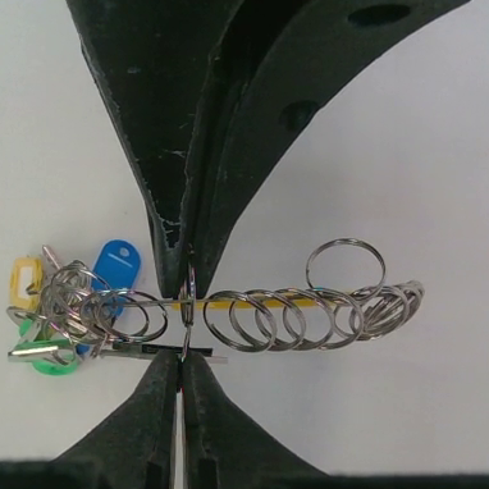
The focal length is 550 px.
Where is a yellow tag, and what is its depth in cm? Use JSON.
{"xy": [26, 278], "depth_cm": 26.8}
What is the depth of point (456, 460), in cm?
39.5
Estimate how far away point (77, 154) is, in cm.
28.7
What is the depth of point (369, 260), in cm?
36.3
